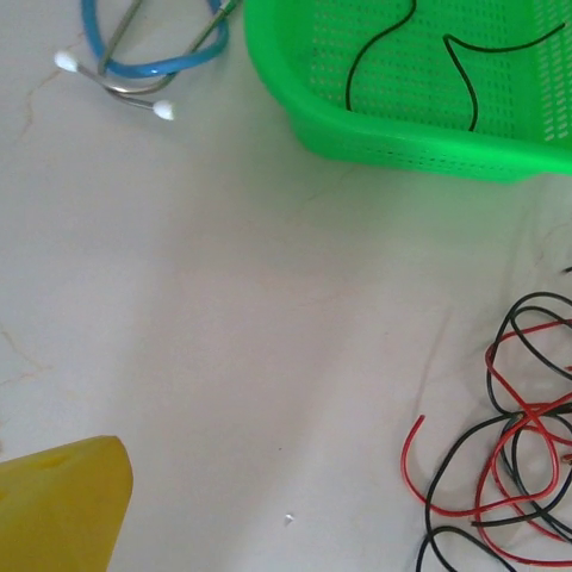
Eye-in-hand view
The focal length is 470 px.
Q: Does the green basket at [439, 148] appear somewhere other than left of the photo's centre?
Options: yes | no
A: yes
Q: To slide the stethoscope to the nearest side edge of the photo, which way should it move, right or left?
Options: right | left
A: left
